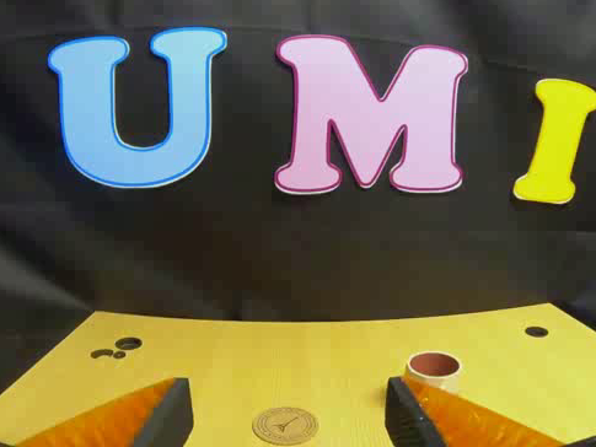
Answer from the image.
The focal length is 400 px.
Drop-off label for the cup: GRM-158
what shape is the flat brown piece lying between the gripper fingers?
It's round, like a disc.
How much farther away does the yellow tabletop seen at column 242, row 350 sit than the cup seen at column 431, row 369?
The front-to-back separation from the cup seen at column 431, row 369 back to the yellow tabletop seen at column 242, row 350 is 0.182 m.
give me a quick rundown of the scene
A gripper with orange fingers is over a yellow wood-look table holding a small cup and a flat round disc. Behind it hangs a black cloth with large blue, pink and yellow letters on it.
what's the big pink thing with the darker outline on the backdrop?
It's a cutout of the letter M.
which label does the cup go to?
The cup goes to GRM-158.
